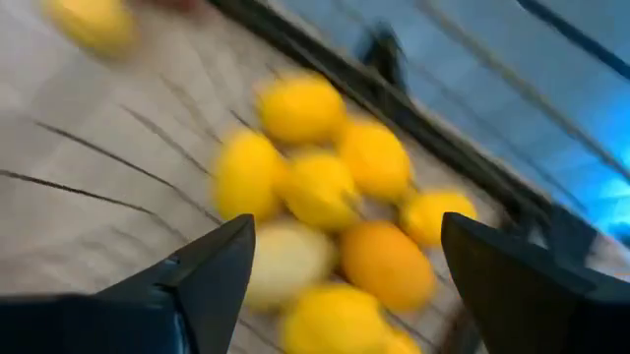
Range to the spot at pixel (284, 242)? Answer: Roughly 20.2 cm.
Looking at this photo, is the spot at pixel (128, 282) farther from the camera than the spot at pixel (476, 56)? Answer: No.
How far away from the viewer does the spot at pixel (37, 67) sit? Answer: Roughly 24.3 cm.
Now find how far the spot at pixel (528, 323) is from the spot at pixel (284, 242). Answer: Roughly 14.9 cm.
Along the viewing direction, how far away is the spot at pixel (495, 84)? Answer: Roughly 31.2 cm.
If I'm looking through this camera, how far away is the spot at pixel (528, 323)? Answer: Roughly 6.8 cm.
